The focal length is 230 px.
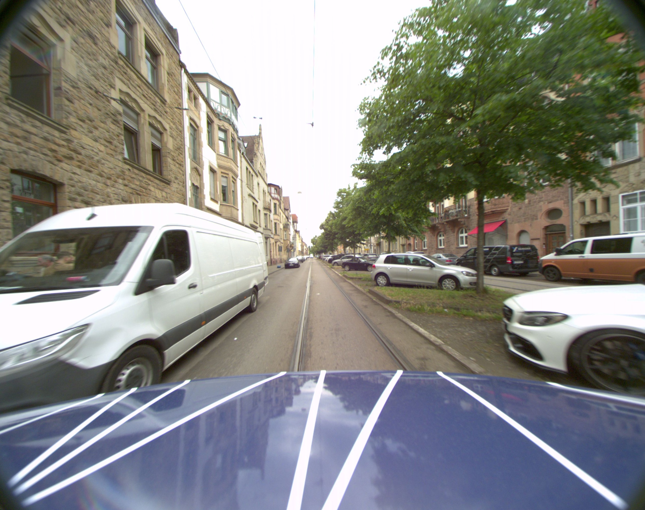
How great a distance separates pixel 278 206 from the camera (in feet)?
139

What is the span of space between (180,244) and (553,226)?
2038 cm

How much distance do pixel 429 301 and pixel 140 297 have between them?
7.21 m

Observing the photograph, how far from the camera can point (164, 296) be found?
2572mm

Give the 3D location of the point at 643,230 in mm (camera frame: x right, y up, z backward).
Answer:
(14987, 1247, -10614)

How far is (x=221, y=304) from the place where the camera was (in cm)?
446

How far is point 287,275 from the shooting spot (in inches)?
783

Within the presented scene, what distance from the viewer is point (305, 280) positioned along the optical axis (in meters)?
15.1

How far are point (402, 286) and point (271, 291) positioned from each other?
20.5ft

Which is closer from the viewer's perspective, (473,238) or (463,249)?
(473,238)

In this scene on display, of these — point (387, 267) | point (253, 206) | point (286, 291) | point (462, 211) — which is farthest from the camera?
point (253, 206)

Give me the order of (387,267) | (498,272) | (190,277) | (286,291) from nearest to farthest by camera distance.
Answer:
(190,277) < (387,267) < (286,291) < (498,272)

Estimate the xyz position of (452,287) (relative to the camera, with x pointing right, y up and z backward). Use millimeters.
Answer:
(4497, -1070, -7941)

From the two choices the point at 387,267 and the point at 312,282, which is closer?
the point at 387,267

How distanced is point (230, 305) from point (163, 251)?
2.05m

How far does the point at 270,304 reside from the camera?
26.7 feet

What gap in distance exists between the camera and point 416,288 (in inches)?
330

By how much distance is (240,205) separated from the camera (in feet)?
69.9

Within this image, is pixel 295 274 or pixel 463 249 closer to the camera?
pixel 295 274

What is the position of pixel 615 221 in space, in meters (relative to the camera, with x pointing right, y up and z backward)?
(14.66, 1.83, -11.39)

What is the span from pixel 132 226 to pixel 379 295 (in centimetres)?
700

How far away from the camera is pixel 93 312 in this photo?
2065 mm

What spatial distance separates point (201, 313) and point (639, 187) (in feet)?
60.6
